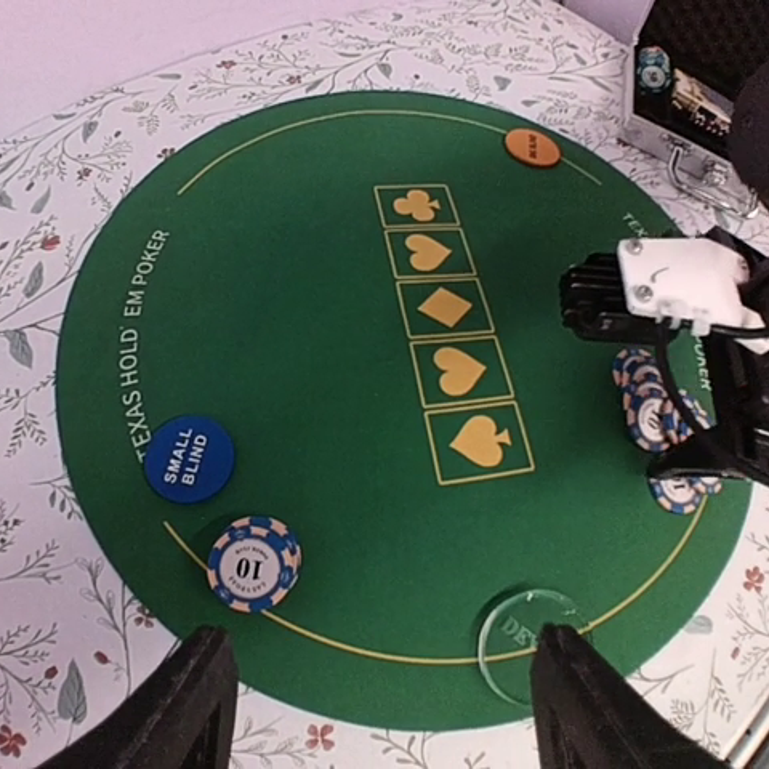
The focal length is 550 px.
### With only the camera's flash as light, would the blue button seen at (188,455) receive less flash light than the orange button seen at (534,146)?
no

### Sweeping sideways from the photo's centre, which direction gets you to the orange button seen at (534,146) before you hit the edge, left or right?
right

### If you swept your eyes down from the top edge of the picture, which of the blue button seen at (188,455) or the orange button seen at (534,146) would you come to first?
the orange button

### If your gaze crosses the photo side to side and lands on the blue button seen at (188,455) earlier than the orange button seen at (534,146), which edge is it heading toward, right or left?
right

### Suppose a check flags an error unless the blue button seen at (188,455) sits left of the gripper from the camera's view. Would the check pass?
yes

